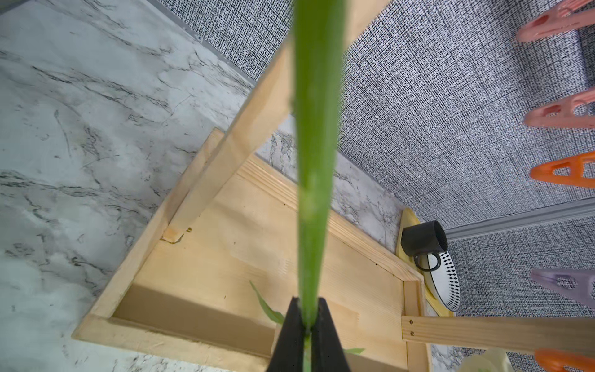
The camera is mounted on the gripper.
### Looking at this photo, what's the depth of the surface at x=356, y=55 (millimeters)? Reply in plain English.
Measured from the camera, the surface at x=356, y=55 is 407 mm away.

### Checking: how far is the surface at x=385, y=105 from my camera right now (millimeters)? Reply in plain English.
The surface at x=385, y=105 is at a depth of 480 mm.

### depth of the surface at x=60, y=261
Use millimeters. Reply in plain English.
The camera depth at the surface at x=60, y=261 is 192 mm.

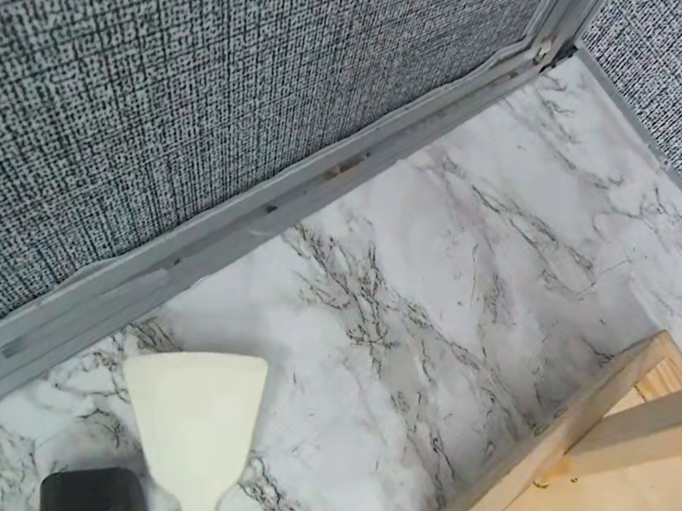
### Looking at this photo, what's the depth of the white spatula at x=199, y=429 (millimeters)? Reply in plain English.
Measured from the camera, the white spatula at x=199, y=429 is 302 mm away.

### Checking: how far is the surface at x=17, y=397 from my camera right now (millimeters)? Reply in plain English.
The surface at x=17, y=397 is at a depth of 319 mm.

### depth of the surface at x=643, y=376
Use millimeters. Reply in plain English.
The camera depth at the surface at x=643, y=376 is 349 mm.

